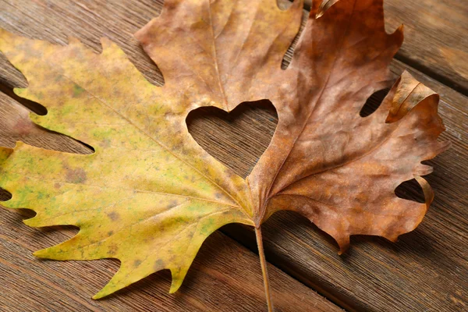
The segment joining point [171, 5] and the heart-shaped cutout at pixel [235, 132] has a length of 63 millimetres.
In camera coordinates, the heart-shaped cutout at pixel [235, 132] has a depth of 317 millimetres.
Seen from the camera, point [28, 4] lies at a depth of 325 millimetres.
Point [268, 239] appears at a camera distance of 305 millimetres.
Relative to the camera, point [365, 72] sits at a depth of 303 millimetres.
Relative to the camera, point [171, 5] sits at a depth of 307 millimetres.
A straight line from point [28, 4] to point [268, 239] would be 155 millimetres long.
